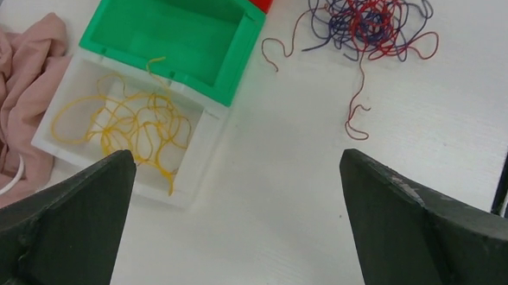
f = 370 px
(1) If the gripper wants to line up with the white drawstring at x=4, y=189, which way should it move laterally?
Solution: left
(2) Does a forward translation of 5 centimeters carry the gripper's fingertips past the point level with the white drawstring at x=4, y=189? Yes or no?
Solution: no
